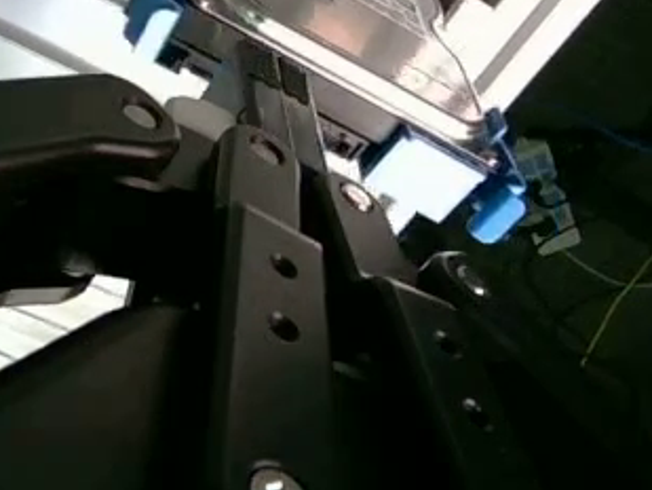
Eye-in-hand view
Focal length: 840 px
Distance between the point at (572, 112) and the point at (549, 186) please
In m, please. Return JSON.

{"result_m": 0.137}

Distance between the point at (302, 284) and the point at (214, 203) please
In m, please. Return JSON.

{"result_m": 0.021}

Distance between the point at (144, 34) and the point at (20, 17) please
In m, please. Return JSON.

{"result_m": 0.198}

is the camera less than 2.6 m away from the point at (549, 186)
Return JSON.

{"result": true}

